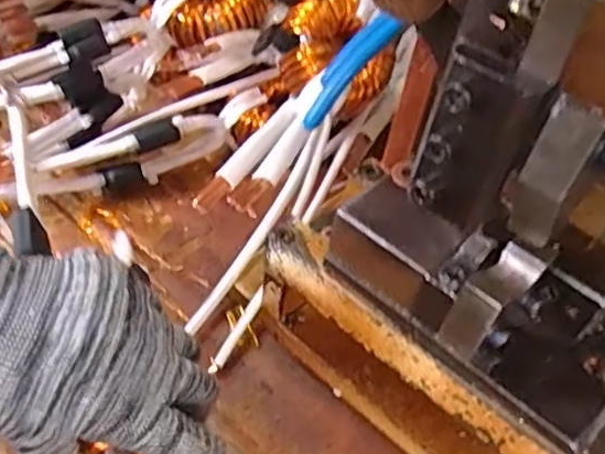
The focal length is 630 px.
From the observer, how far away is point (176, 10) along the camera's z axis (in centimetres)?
46.4

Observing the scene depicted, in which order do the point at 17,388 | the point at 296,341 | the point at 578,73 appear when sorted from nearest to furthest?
the point at 578,73, the point at 17,388, the point at 296,341

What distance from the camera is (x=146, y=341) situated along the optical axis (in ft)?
0.788

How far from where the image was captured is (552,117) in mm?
202

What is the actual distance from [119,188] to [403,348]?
24.9 cm

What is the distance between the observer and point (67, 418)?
21.8cm

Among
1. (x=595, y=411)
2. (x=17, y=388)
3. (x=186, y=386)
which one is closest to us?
(x=17, y=388)

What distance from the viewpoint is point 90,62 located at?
445 millimetres

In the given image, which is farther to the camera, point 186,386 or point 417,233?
point 417,233

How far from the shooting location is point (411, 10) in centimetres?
27.0

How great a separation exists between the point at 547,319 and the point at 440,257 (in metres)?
0.060

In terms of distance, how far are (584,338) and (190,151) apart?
0.285 meters

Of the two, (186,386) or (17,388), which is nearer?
(17,388)

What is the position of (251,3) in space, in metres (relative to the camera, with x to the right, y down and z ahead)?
(-0.039, -0.160, 0.470)

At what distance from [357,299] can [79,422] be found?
149 millimetres

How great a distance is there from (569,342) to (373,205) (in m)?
0.102

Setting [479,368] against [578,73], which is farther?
[479,368]

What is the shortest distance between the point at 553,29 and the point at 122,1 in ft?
1.480

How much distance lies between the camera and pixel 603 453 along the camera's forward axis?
27.2 centimetres

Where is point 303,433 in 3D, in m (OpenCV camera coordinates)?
(0.000, 0.116, 0.353)

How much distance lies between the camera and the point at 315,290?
0.331 m

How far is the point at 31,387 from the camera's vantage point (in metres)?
0.218

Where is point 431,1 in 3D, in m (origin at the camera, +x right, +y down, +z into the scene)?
(0.046, -0.085, 0.262)
